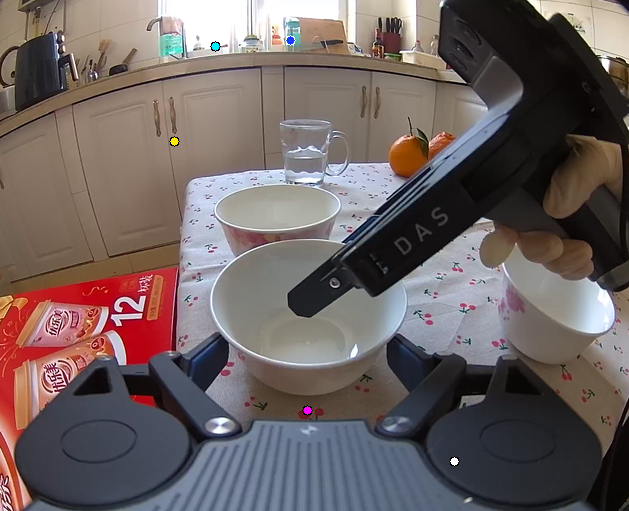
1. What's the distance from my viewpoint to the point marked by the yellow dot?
98.9 cm.
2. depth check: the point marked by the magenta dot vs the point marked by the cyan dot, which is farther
The point marked by the cyan dot.
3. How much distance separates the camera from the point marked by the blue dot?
108.6 cm.
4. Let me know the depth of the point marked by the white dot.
4.3 cm.
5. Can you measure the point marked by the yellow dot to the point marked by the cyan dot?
71.6 cm.
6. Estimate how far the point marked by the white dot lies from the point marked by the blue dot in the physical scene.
145.1 cm.
